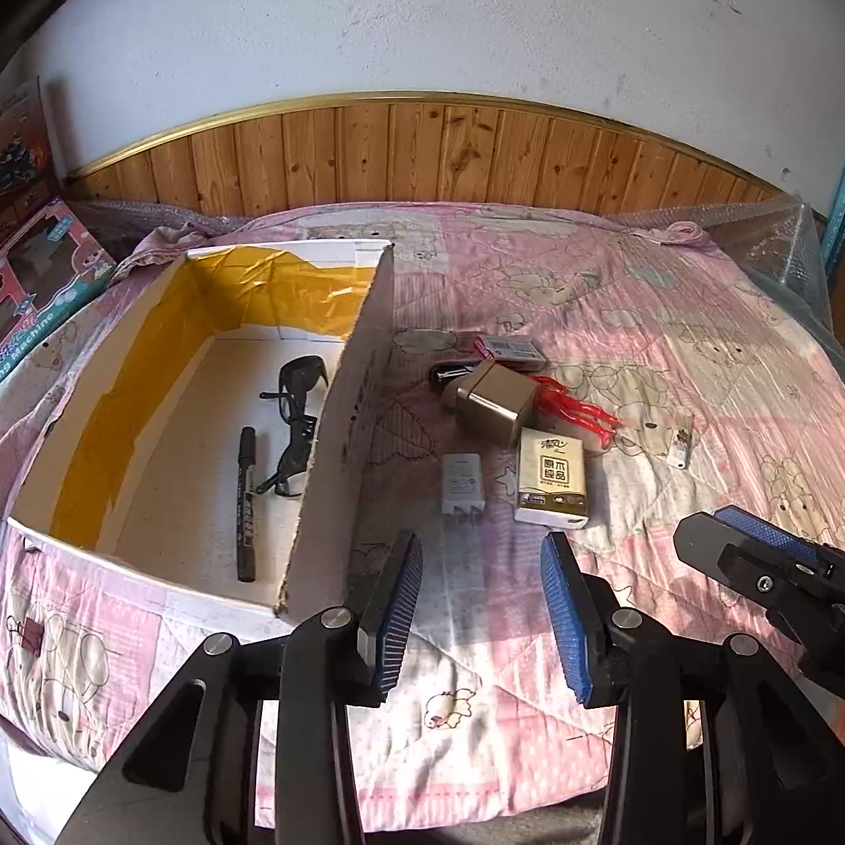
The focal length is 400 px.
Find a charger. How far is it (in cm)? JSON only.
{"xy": [462, 482], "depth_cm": 29.7}
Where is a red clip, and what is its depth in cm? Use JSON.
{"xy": [576, 409], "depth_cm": 37.8}
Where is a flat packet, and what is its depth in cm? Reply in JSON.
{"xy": [513, 350], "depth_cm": 38.7}
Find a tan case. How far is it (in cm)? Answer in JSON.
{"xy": [496, 402], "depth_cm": 30.4}
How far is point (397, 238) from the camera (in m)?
0.572
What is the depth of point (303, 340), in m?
0.397
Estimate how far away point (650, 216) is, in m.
0.707
